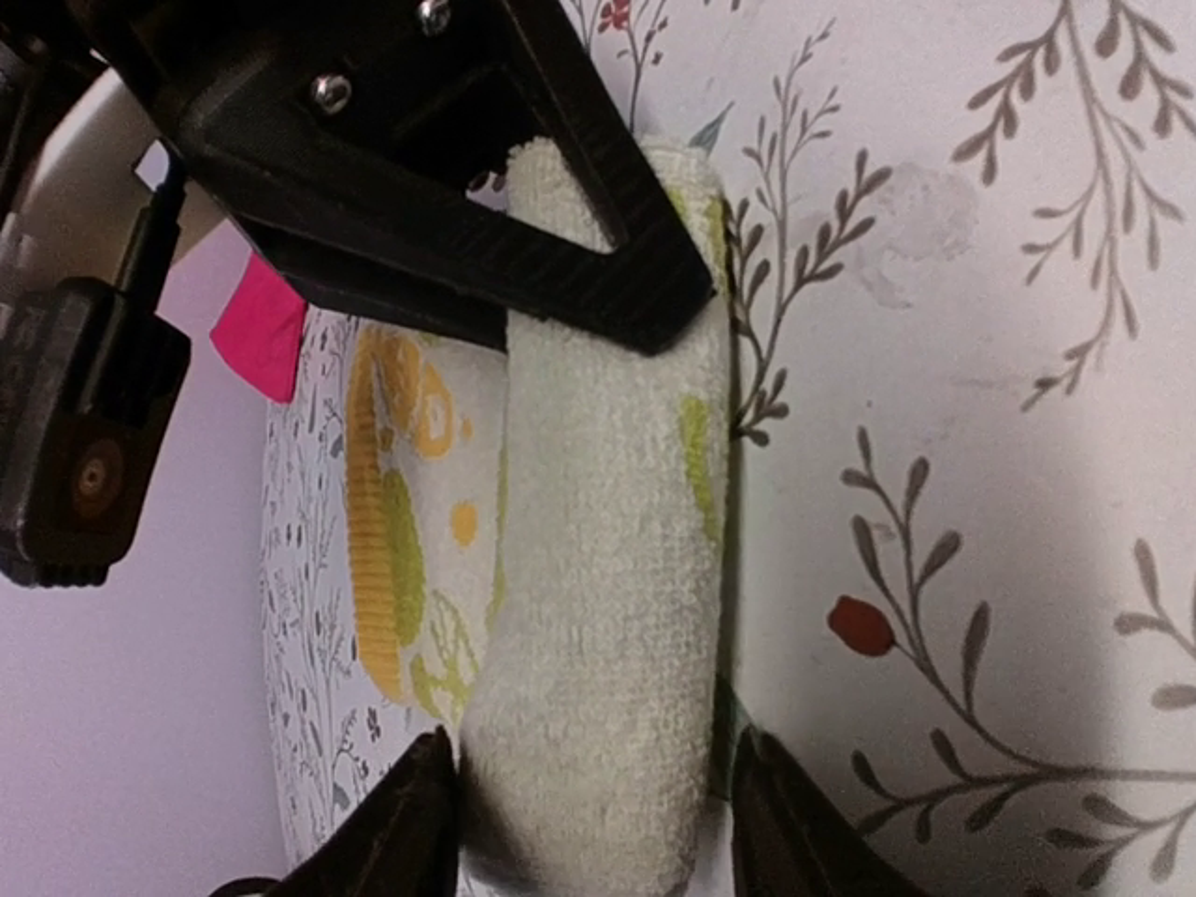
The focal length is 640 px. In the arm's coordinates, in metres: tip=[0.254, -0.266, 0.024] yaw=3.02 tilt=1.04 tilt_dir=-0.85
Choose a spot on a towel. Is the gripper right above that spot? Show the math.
Towel: pixel (587, 714)
Where the gripper would land: (595, 762)
Offset right in the picture ≈ 0.007 m
Offset up in the picture ≈ 0.011 m
Picture right, in the arm's axes = (cos(yaw), sin(yaw)) = (cos(3.02), sin(3.02)) = (-0.993, 0.121)
Picture up, in the arm's axes = (-sin(yaw), cos(yaw)) = (-0.121, -0.993)
Move = offset right × picture right + offset up × picture up = 0.007 × (-0.993, 0.121) + 0.011 × (-0.121, -0.993) = (-0.008, -0.010) m
Target = tip + move = (0.254, -0.266) + (-0.008, -0.010) = (0.246, -0.276) m
Length of the move = √((-0.008)² + (-0.010)²) = 0.013 m
Lined up (within 0.02 m)? 0.013 < 0.02, so yes
